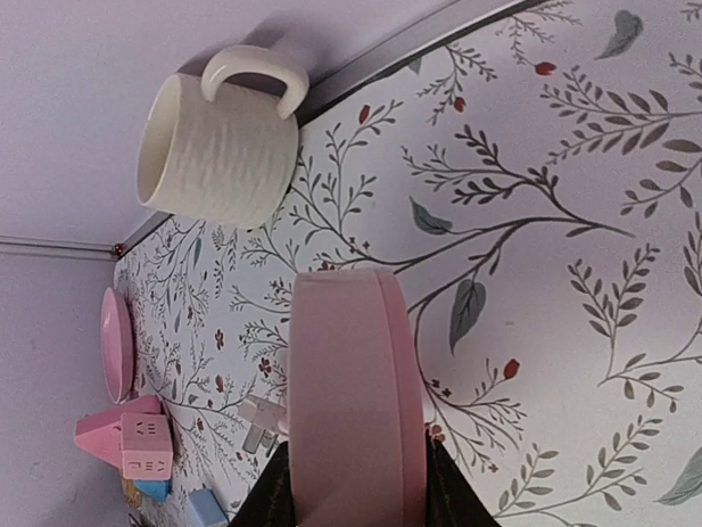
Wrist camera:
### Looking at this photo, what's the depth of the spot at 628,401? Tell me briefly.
Maybe 10.7 cm.

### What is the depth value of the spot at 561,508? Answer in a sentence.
I'd say 11.7 cm.

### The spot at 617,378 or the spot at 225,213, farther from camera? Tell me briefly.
The spot at 225,213, by depth.

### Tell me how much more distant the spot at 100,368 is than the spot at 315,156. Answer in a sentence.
The spot at 100,368 sits 44.2 cm further back.

